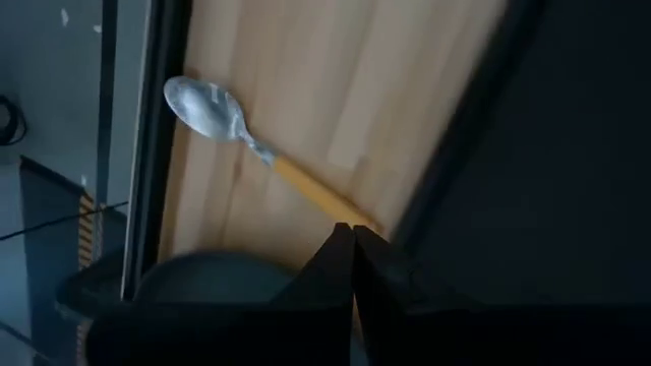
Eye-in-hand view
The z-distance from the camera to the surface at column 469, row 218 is 20.4 centimeters.
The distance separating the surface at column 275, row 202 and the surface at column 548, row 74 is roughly 18.6 centimeters.
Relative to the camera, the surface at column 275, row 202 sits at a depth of 24.6 centimeters.
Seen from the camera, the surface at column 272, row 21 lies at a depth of 20.5 centimeters.
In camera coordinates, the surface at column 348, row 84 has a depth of 20.3 centimeters.
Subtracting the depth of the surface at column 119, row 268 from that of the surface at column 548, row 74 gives -13.5 centimeters.
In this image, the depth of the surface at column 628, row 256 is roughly 18.4 centimeters.
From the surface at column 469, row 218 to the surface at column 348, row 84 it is 11.2 centimeters.
